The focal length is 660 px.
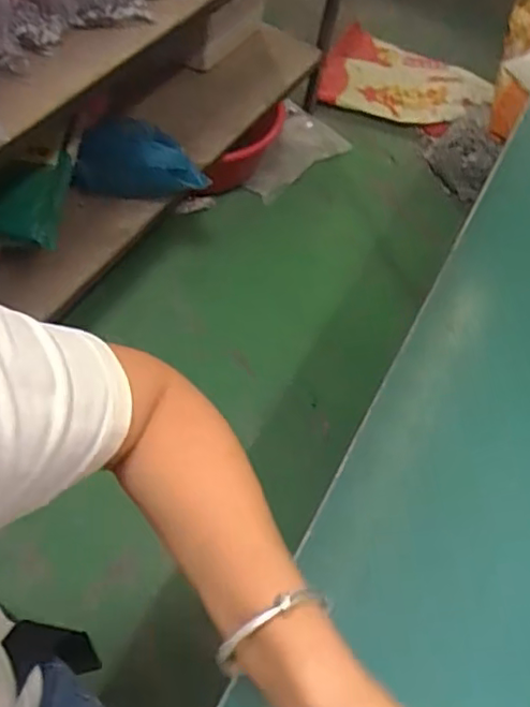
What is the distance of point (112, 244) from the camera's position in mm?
1241

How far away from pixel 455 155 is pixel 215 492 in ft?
5.269

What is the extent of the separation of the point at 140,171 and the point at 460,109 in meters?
1.041

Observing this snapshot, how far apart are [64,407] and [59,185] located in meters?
0.951

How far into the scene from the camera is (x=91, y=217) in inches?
48.05

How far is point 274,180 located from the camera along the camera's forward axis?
1.765 m

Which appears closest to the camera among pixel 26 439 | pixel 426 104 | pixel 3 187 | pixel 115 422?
pixel 26 439

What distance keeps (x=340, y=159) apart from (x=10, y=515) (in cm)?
166.4

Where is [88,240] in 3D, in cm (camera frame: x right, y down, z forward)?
(-32.7, -20.9, 120.9)

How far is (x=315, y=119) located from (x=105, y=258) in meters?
0.875

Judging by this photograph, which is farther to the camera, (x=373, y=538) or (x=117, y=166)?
(x=117, y=166)

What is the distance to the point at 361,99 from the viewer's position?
1.919 meters

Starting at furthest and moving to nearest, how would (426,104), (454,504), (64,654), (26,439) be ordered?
(426,104), (454,504), (64,654), (26,439)

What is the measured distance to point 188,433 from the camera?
0.374m

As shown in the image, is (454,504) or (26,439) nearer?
(26,439)

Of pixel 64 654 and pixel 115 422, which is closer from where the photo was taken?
pixel 115 422

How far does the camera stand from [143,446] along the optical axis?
36.9cm

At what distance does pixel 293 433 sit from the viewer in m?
1.284

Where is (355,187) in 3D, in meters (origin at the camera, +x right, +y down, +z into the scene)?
(0.247, -0.456, 1.818)

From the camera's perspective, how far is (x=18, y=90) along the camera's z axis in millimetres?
852

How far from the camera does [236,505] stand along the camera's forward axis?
34.8cm

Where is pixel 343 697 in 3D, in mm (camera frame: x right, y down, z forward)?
(32, 141, 276)

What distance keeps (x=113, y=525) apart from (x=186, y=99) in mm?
941
